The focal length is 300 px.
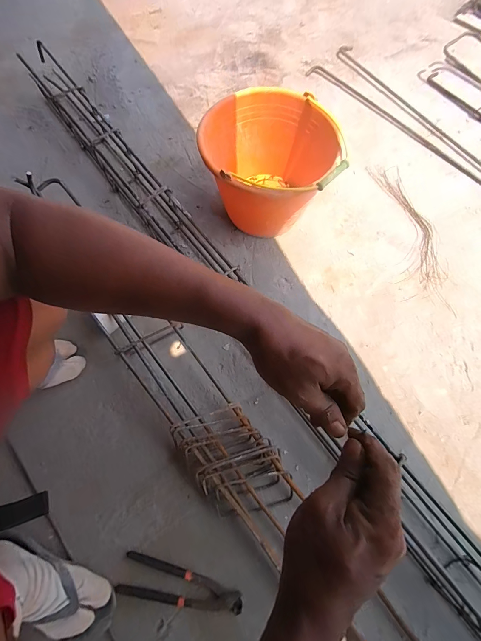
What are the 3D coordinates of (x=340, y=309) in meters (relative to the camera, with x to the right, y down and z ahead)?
(0.257, -0.029, 0.758)

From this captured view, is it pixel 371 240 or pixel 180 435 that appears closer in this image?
pixel 180 435

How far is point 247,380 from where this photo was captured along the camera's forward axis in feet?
2.281

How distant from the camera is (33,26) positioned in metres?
1.255

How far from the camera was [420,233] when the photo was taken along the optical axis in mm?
823

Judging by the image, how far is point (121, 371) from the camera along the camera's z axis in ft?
2.291

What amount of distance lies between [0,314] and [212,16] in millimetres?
1546

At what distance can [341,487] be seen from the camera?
0.226 m

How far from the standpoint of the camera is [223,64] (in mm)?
1096

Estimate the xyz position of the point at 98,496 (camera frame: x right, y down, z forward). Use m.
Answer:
(-0.293, 0.365, 0.612)

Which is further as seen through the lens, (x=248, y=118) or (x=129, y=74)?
(x=129, y=74)

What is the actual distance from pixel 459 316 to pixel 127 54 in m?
1.482

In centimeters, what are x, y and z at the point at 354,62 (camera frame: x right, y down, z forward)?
(41.7, -94.9, 108.7)

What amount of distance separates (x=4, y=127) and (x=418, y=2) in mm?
1726

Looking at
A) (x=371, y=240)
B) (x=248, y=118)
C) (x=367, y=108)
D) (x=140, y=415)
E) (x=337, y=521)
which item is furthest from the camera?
(x=367, y=108)

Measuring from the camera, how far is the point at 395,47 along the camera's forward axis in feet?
3.793

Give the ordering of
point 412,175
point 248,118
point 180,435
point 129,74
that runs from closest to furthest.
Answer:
point 180,435, point 248,118, point 412,175, point 129,74

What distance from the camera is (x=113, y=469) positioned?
2.082 feet

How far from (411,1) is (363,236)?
4.074ft

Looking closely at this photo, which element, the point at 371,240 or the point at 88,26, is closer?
the point at 371,240

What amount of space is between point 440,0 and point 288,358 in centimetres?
187.9

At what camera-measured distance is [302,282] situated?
77.7 centimetres

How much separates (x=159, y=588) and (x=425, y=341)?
779mm
